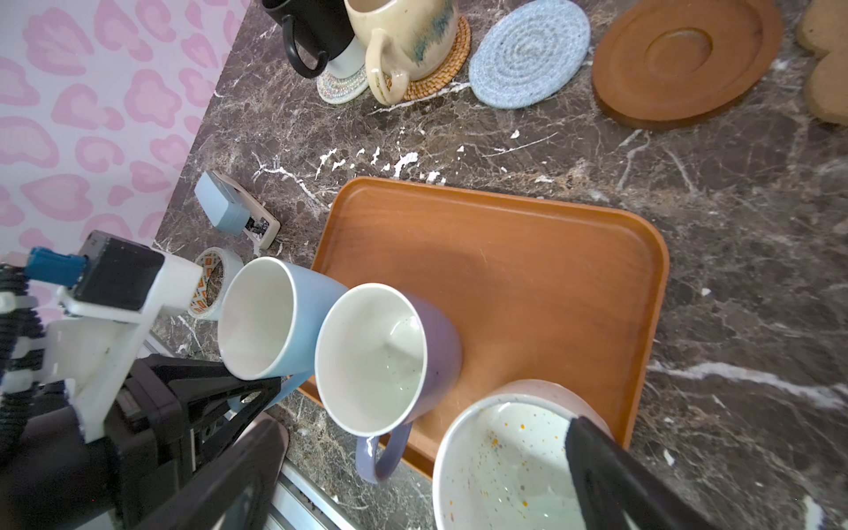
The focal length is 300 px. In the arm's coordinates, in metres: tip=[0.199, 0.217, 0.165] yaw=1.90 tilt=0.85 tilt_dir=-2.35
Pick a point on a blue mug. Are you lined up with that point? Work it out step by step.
Blue mug: pixel (275, 316)
Spot straight below the gripper: (472, 406)
Gap right in the picture: about -0.169 m
Gap up in the picture: about 0.052 m
Picture right, in the arm's axes = (cos(yaw), sin(yaw)) = (cos(1.90), sin(1.90)) = (-0.323, 0.946)
Picture up, in the arm's axes = (-sin(yaw), cos(yaw)) = (-0.946, -0.323)
Move = gap right * picture right + gap up * picture up = -0.169 * (-0.323, 0.946) + 0.052 * (-0.946, -0.323) = (0.005, -0.177) m
Target = tip + move = (0.199, 0.217) + (0.005, -0.177) = (0.204, 0.040) m
Length of the move = sqrt(0.005^2 + (-0.177)^2) = 0.177 m
Lined up (within 0.02 m)? 0.177 >= 0.02, so no
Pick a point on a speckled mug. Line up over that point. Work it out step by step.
Speckled mug: pixel (500, 458)
Spot straight below the gripper: (472, 406)
Gap right in the picture: about -0.009 m (measured parallel to the ground, though from here the point appears right of the landing spot)
Gap up in the picture: about -0.045 m
Picture right, in the arm's axes = (cos(yaw), sin(yaw)) = (cos(1.90), sin(1.90)) = (-0.323, 0.946)
Picture up, in the arm's axes = (-sin(yaw), cos(yaw)) = (-0.946, -0.323)
Move = gap right * picture right + gap up * picture up = -0.009 * (-0.323, 0.946) + (-0.045) * (-0.946, -0.323) = (0.045, 0.006) m
Target = tip + move = (0.199, 0.217) + (0.045, 0.006) = (0.244, 0.223) m
Length of the move = sqrt(0.045^2 + 0.006^2) = 0.045 m
Lined up already (within 0.02 m)? 0.045 >= 0.02, so no
